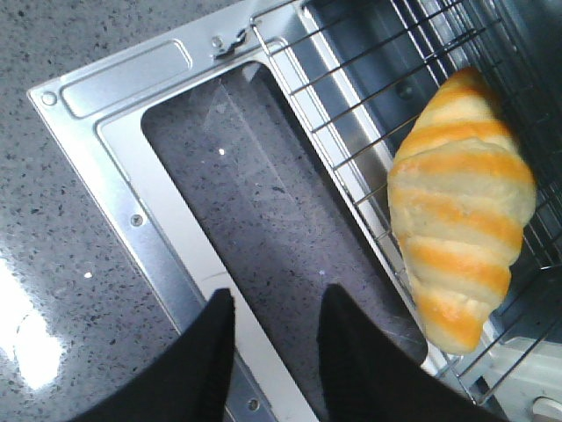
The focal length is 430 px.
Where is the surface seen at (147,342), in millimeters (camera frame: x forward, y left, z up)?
(260, 78, -84)

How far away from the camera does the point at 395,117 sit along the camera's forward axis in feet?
1.003

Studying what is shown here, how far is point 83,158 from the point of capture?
226 millimetres

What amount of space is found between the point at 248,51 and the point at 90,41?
97 mm

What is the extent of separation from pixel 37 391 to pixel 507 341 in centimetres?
29.0

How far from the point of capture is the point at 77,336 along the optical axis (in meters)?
0.247

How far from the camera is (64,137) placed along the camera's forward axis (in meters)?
0.224

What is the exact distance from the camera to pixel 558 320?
28.2cm

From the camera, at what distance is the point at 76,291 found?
0.249 meters

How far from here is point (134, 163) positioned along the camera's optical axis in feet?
0.771

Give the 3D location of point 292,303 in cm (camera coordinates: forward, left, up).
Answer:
(29.3, -1.0, -7.0)

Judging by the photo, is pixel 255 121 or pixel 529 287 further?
pixel 529 287

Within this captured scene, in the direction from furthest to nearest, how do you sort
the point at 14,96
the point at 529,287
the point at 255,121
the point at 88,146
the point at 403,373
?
the point at 529,287 > the point at 255,121 > the point at 14,96 > the point at 88,146 > the point at 403,373

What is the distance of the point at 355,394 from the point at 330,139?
218mm

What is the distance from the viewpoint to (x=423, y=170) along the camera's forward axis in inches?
8.52

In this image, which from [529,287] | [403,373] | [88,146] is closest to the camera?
[403,373]

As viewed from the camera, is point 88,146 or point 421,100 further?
point 421,100

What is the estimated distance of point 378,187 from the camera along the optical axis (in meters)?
0.288

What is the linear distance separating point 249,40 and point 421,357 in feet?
0.776

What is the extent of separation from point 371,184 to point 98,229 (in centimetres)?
17.3

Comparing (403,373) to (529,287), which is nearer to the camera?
(403,373)

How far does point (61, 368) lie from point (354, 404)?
0.720ft

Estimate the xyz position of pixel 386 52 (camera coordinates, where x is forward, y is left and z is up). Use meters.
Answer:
(0.319, -0.080, 0.109)
